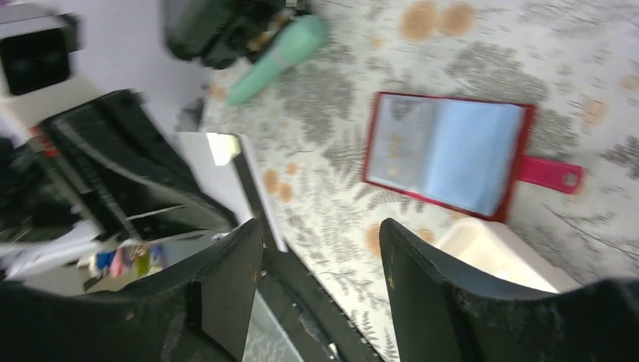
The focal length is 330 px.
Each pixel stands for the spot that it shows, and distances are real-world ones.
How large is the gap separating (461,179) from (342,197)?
0.15 m

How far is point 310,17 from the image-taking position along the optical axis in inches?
15.57

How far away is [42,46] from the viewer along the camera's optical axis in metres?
0.19

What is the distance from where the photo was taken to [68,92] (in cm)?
21.5

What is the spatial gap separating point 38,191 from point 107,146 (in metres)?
0.10

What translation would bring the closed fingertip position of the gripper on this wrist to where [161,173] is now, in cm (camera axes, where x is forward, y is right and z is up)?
(6.4, -10.5, 2.6)

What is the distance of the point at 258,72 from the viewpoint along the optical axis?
0.47m

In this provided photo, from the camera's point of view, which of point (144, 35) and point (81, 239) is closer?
point (81, 239)

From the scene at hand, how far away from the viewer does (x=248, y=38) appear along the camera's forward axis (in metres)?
0.50

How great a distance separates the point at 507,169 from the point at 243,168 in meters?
0.22

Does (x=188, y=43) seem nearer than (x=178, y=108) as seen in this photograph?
Yes

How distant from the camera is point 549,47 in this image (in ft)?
0.84

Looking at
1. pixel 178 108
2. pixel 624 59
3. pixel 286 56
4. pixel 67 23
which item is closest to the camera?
pixel 67 23

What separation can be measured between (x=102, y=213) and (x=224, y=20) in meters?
0.35

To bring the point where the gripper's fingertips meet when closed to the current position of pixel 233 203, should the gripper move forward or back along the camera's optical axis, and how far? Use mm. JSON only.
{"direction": "forward", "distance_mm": 63}

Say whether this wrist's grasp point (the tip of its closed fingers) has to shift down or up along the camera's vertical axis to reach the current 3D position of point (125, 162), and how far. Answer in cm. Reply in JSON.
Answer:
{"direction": "up", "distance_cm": 3.2}

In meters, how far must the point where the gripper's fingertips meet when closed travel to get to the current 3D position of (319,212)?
0.29

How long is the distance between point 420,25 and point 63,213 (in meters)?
0.38

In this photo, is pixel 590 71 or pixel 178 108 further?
pixel 178 108

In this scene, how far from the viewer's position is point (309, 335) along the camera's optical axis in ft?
1.52

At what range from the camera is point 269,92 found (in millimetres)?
508

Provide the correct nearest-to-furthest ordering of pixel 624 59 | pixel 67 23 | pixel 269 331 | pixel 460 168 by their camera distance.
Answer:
pixel 67 23 → pixel 624 59 → pixel 460 168 → pixel 269 331

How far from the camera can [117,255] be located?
0.99 metres

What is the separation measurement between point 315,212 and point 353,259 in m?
0.09

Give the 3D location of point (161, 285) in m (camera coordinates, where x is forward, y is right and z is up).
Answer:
(0.073, -0.036, -0.023)

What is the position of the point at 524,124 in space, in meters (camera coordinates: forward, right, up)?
(0.266, 0.166, 0.049)

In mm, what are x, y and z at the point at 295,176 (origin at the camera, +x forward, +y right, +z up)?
(473, -39, 12)
